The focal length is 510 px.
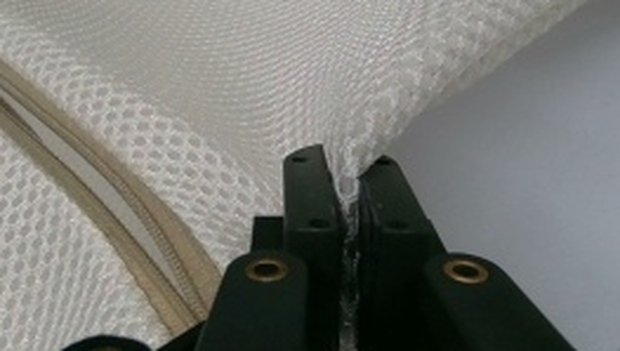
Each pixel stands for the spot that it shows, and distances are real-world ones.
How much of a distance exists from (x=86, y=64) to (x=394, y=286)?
0.112m

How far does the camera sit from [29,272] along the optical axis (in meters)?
0.115

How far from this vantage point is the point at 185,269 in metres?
0.098

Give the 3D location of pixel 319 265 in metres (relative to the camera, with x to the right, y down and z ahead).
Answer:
(0.001, 0.014, 0.078)

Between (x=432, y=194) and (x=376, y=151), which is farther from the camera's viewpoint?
(x=432, y=194)

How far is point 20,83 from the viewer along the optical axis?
0.144m

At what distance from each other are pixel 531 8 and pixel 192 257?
0.306 ft

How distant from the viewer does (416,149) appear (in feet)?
0.621

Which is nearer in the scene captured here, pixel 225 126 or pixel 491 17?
pixel 491 17

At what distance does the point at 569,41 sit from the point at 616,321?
11.4 cm

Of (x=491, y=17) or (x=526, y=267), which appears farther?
(x=526, y=267)

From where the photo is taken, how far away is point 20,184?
0.418 ft

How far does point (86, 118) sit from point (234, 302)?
8.4cm

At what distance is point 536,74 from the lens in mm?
201

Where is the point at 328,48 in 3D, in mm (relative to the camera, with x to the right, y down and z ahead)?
(6, -45, 180)

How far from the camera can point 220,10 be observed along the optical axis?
0.677ft

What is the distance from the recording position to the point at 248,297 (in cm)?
6.5
